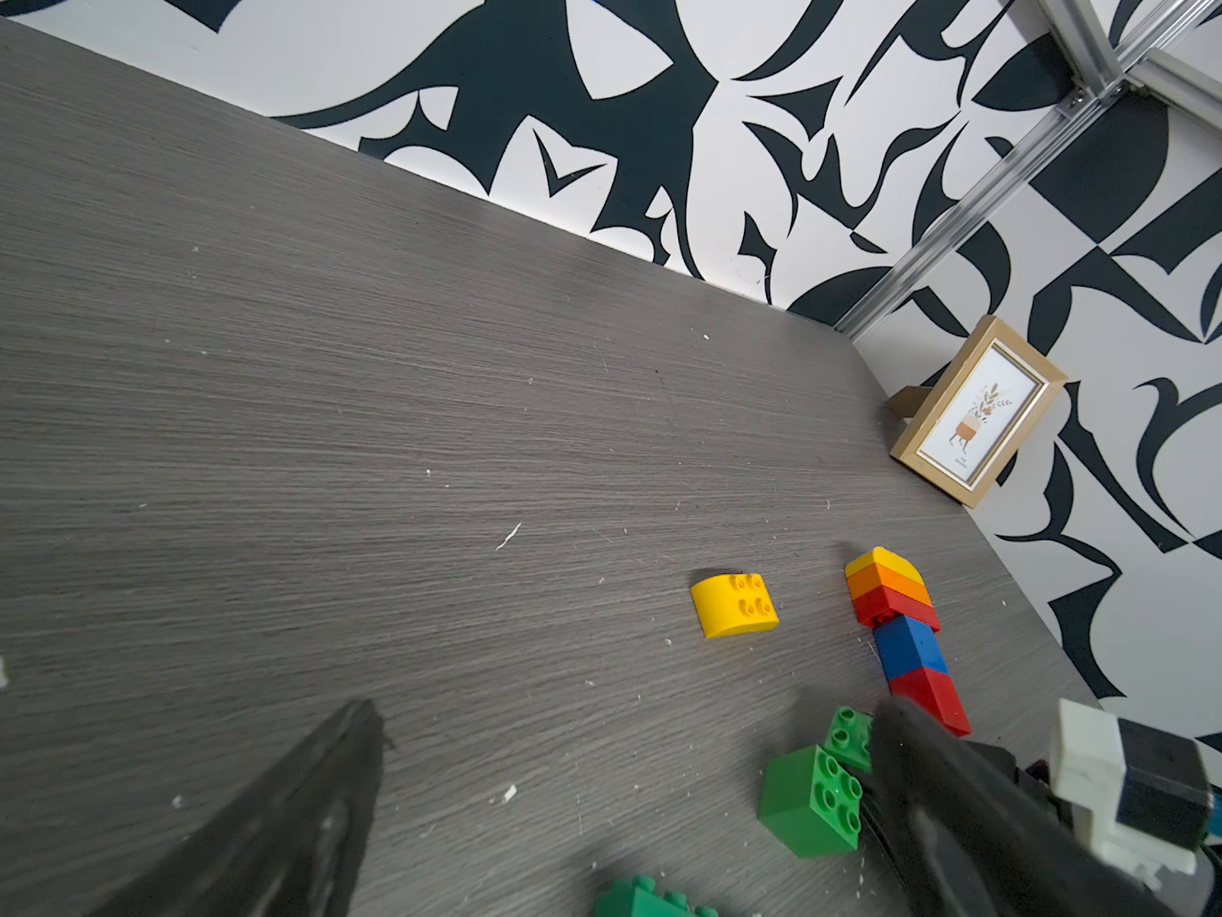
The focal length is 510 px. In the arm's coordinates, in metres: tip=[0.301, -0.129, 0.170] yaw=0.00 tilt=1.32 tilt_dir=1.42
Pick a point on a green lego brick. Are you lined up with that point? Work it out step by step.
Green lego brick: at (810, 791)
Where the gripper would land if lowered vertically: (401, 870)
Error right in the image ≈ 0.181 m
Error up in the image ≈ 0.038 m
Image right, in the arm's axes = (cos(yaw), sin(yaw)) = (cos(0.00), sin(0.00)) = (1.000, 0.000)
Image up, in the arm's axes = (-sin(yaw), cos(yaw)) = (0.000, 1.000)
Move = error right * image right + error up * image up = 0.181 * (1.000, 0.000) + 0.038 * (0.000, 1.000) = (0.181, 0.038) m
New position = tip + move = (0.301, -0.129) + (0.181, 0.038) = (0.482, -0.091) m
Length of the move = sqrt(0.181^2 + 0.038^2) = 0.185 m
Lined up (within 0.02 m)? 0.185 >= 0.02, so no
